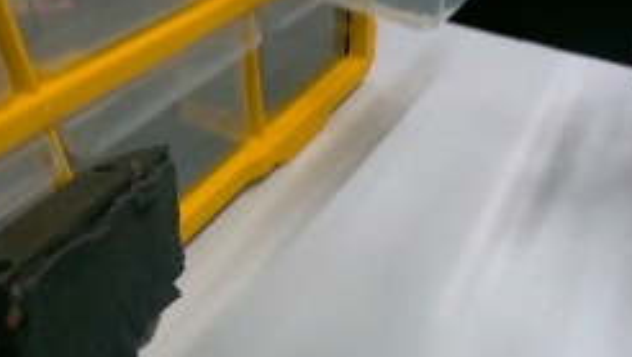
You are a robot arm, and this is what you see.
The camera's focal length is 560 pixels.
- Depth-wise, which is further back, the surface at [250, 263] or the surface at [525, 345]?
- the surface at [250, 263]
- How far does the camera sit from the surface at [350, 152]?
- roughly 37.1 cm
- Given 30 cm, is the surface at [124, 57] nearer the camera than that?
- yes
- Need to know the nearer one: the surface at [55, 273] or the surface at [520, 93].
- the surface at [55, 273]
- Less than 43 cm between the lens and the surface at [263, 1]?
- yes
